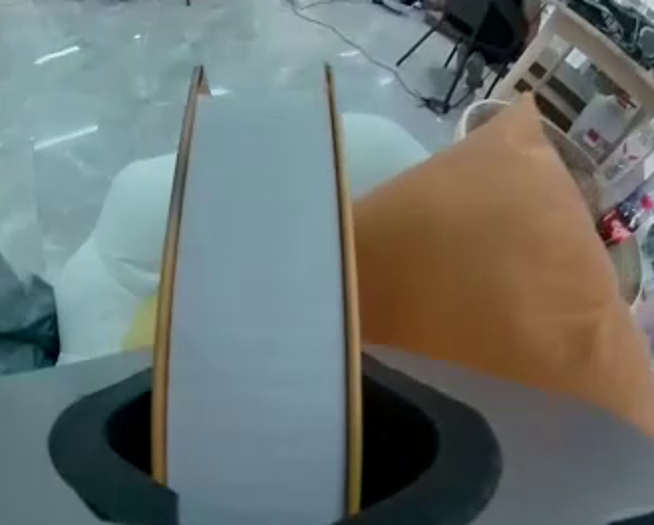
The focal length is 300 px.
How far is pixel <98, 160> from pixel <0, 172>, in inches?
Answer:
14.8
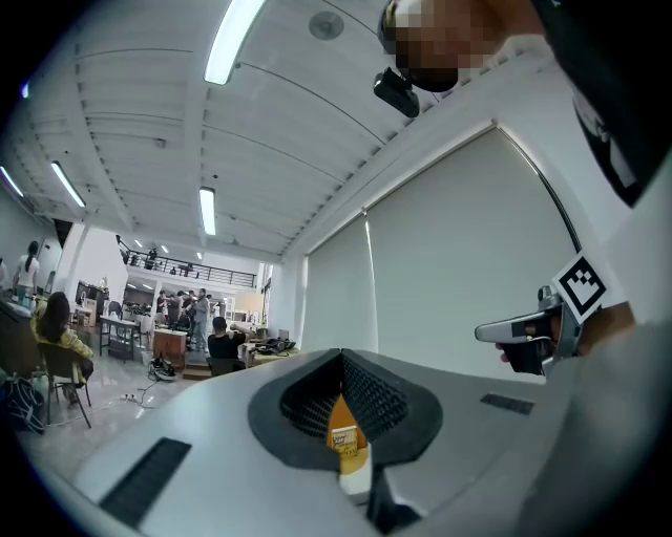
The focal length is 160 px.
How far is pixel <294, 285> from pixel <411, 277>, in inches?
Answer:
88.9
